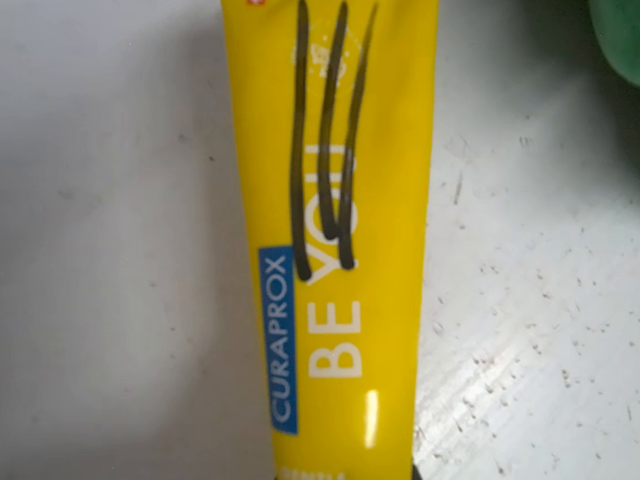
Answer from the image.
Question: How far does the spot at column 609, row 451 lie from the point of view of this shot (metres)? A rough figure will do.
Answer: 0.12 m

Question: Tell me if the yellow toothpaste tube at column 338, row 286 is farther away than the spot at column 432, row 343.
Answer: no

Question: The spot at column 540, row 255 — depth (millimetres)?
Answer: 128 mm

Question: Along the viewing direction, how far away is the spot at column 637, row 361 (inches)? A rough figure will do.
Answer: 5 in

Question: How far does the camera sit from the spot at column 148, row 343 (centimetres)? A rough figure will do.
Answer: 11 cm

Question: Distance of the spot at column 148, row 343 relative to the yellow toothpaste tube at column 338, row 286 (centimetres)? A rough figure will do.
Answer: 7 cm

